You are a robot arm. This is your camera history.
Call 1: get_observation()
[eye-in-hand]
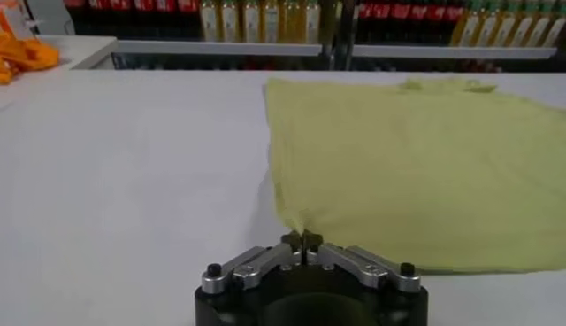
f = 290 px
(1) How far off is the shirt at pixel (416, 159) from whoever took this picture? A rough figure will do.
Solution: 37 cm
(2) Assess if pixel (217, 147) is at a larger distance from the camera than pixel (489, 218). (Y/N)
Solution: Y
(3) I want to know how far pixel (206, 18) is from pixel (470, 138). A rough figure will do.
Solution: 90 cm
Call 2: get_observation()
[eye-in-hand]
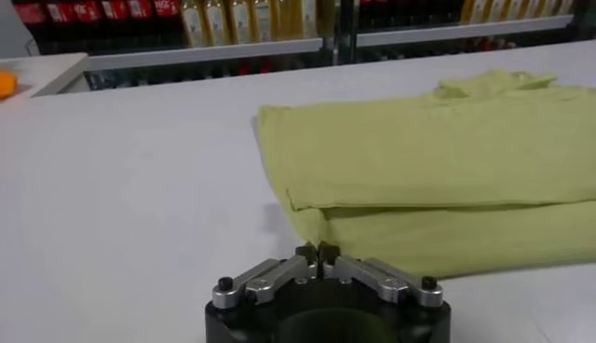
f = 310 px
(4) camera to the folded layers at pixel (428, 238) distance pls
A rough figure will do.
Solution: 24 cm
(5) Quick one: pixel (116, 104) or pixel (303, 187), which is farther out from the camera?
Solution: Pixel (116, 104)
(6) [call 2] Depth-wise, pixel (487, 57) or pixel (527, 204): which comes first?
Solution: Pixel (527, 204)
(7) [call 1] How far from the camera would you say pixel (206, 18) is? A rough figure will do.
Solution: 98 cm
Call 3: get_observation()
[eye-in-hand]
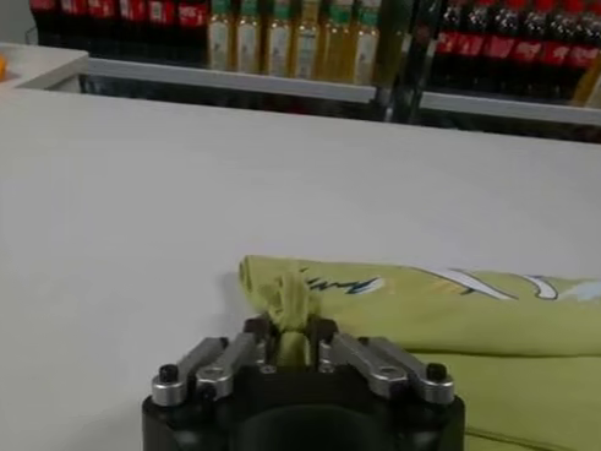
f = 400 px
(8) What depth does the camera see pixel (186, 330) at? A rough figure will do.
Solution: 23 cm
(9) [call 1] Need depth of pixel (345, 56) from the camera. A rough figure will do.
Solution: 101 cm
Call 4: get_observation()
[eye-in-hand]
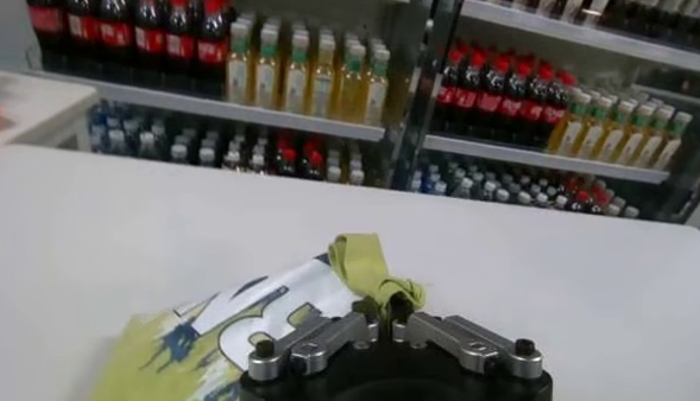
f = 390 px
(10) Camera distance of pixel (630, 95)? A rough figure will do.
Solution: 127 cm
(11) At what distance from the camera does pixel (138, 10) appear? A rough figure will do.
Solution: 90 cm
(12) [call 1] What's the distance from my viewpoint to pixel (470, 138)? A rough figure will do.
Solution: 42 cm
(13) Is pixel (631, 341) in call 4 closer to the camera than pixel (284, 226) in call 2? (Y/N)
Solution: N
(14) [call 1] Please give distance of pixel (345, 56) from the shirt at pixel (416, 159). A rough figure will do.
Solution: 74 cm
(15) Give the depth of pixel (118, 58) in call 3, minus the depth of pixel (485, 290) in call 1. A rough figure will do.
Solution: 72 cm
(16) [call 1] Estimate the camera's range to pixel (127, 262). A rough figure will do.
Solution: 23 cm
